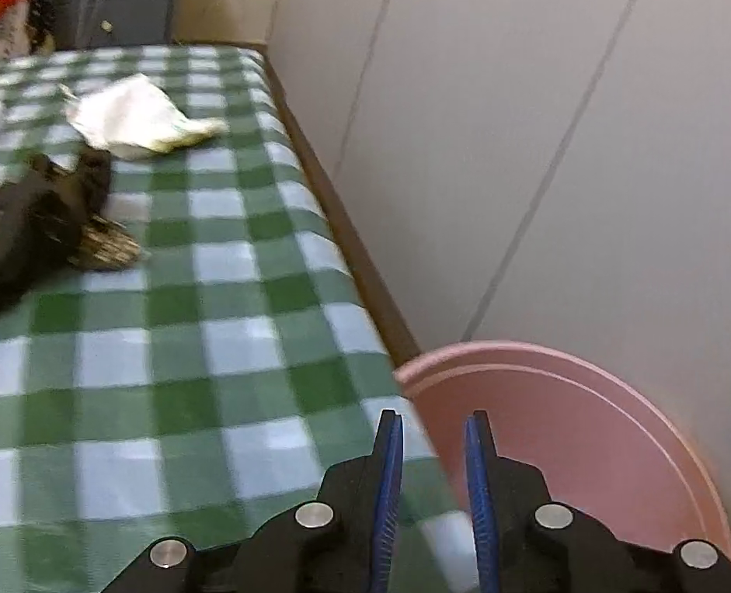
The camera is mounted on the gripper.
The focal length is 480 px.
[request] Report the depth value at the surface at (600,192). Give it in cm.
[reply] 32.6
[request] What's the distance from my viewpoint to the surface at (695,12) (cm)?
[reply] 22.1
[request] If you measured straight from the surface at (293,0) to the surface at (426,425) with a ruler, what would you get (cm)?
[reply] 124.2
[request] So how far away from us is the surface at (680,272) in this picture (cm)?
[reply] 26.8
